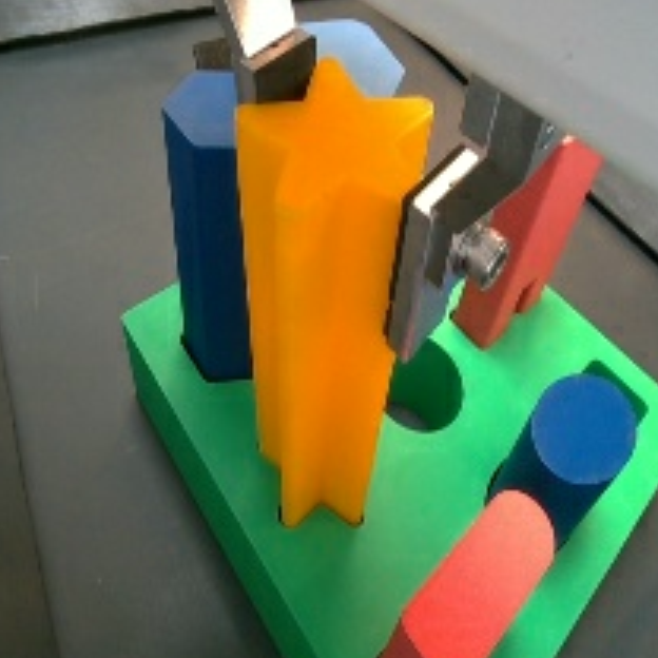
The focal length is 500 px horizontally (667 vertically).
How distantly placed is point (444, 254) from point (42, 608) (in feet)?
0.741

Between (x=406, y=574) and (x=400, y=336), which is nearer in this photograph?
(x=400, y=336)

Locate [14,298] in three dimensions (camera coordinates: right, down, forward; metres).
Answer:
(-0.216, -0.016, 0.330)

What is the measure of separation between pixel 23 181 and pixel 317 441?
1.130 feet

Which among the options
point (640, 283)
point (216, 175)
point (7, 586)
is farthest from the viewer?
point (640, 283)

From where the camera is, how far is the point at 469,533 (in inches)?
6.64

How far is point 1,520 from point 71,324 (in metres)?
0.119

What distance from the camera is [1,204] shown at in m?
0.378

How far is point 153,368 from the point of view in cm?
25.3

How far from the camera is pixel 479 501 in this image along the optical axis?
0.236 m

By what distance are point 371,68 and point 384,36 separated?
443 millimetres

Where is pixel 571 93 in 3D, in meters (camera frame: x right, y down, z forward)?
(0.033, -0.024, 0.068)

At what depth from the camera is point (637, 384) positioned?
289 millimetres

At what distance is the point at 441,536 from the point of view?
22.4 centimetres

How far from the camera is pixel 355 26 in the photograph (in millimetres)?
253

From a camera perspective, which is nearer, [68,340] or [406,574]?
[406,574]

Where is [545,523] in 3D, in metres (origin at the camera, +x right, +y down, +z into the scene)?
(0.076, 0.051, 0.173)

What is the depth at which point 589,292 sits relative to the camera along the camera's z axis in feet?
1.347

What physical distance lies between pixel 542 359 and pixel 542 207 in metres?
0.084

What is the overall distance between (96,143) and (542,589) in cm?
42.6

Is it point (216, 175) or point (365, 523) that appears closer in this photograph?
point (216, 175)

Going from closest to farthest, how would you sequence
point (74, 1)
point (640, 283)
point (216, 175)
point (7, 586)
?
point (216, 175) < point (7, 586) < point (640, 283) < point (74, 1)

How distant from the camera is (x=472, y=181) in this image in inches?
4.04
